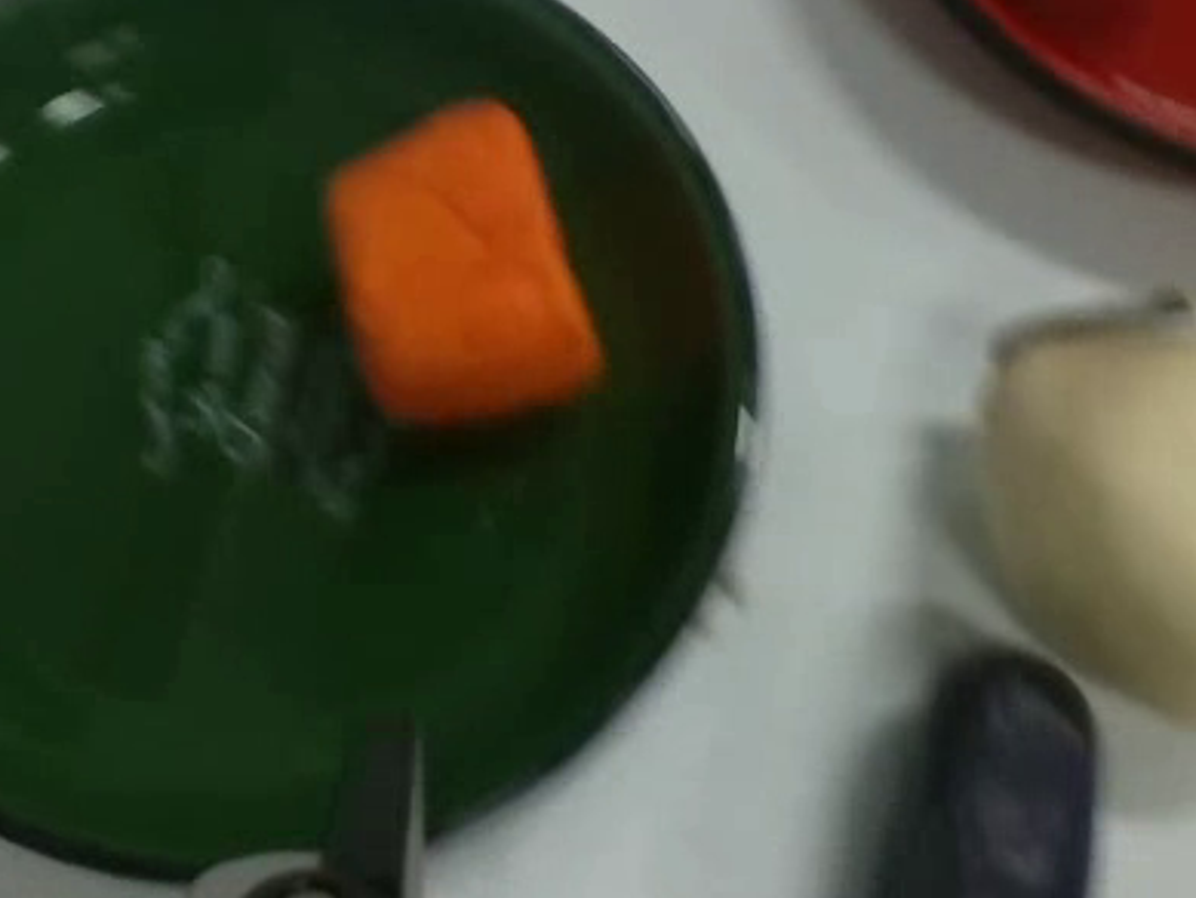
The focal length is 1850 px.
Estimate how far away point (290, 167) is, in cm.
44.8
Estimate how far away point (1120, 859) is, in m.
0.39
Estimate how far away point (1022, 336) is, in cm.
39.6
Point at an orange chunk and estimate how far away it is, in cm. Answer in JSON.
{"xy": [462, 296], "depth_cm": 38.2}
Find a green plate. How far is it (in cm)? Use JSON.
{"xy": [99, 542], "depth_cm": 41.9}
